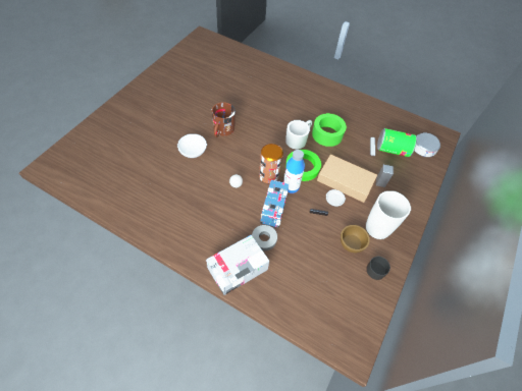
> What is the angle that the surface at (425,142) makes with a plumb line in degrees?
89
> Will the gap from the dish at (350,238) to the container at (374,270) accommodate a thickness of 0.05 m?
no
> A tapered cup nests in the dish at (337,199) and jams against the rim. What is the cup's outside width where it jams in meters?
0.05
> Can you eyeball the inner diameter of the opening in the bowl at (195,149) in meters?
0.09
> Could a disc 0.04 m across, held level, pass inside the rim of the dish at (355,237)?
yes
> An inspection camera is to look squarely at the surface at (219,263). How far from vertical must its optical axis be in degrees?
0
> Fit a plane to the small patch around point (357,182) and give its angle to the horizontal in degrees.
0
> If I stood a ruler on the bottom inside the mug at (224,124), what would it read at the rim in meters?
0.08
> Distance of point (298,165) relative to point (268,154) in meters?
0.09
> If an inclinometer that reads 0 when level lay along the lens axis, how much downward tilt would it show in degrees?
57
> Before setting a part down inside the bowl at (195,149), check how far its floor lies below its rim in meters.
0.03
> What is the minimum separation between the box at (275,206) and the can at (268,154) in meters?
0.02
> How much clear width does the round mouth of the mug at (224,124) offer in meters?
0.07
